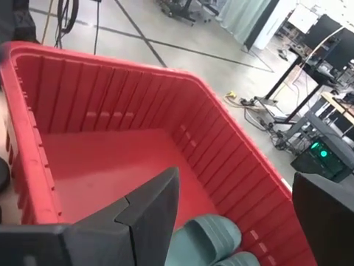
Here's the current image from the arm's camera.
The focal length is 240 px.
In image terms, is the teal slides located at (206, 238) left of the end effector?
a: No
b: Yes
b

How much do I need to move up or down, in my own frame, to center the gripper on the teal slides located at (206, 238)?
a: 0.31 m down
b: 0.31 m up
a

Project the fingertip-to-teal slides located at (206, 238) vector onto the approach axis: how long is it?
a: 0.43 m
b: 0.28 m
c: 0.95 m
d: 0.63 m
b

